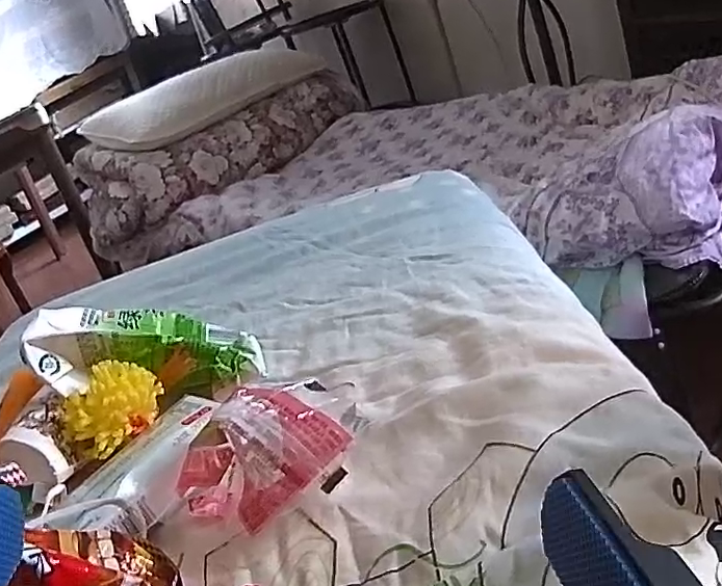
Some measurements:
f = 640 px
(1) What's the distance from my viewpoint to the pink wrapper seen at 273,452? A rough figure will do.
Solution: 225mm
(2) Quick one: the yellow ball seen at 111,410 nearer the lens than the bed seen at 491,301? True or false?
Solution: true
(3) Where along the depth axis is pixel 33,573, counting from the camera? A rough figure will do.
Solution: 164mm
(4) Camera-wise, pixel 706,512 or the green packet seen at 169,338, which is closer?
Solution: pixel 706,512
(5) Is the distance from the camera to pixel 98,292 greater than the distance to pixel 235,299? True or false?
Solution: true
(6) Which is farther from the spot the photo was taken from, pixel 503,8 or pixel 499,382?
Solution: pixel 503,8
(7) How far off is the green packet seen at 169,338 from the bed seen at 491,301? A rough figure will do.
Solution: 171mm
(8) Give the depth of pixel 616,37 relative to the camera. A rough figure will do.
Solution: 1390mm
